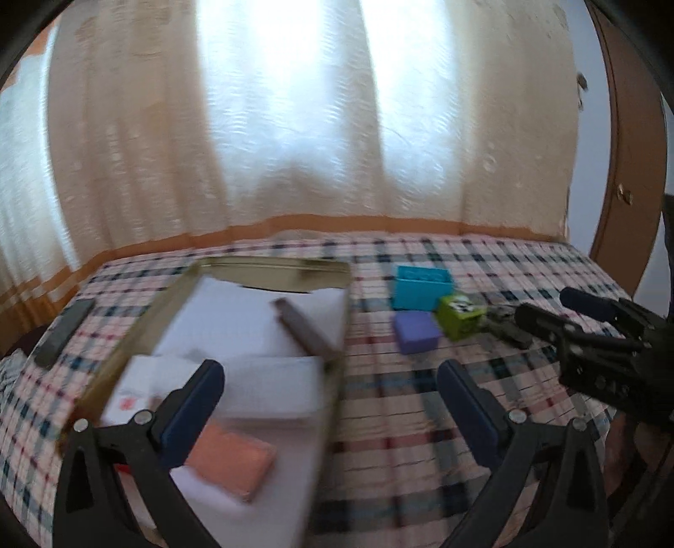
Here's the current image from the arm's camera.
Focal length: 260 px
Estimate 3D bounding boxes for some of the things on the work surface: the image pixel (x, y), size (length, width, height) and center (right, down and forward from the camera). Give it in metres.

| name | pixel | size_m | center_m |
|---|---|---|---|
| purple cube | [415, 331] | [0.042, 0.041, 0.018] | [0.076, 0.057, 0.239] |

